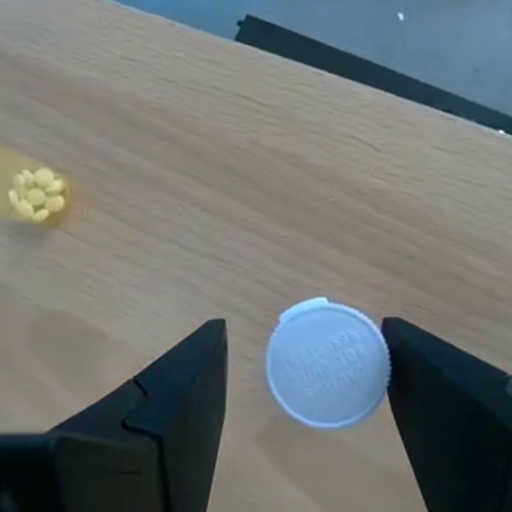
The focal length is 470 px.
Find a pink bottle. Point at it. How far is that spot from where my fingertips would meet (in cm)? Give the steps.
Where the fingertips would meet: at (313, 336), depth ~ 10.9 cm
Pink bottle: at (330, 363), depth ~ 9.6 cm
Ahead = object depth - fingertip depth = 9.6 - 10.9 = -1.3 cm
Right of the fingertips ~ 0.2 cm
Down from the fingertips ~ 0.3 cm
Distance = sqrt(ahead**2 + right**2 + down**2) = sqrt((-1.3)**2 + 0.2**2 + 0.3**2) = 1.3 cm
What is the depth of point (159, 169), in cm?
16.9
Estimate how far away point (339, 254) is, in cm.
15.8
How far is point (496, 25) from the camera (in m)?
1.103
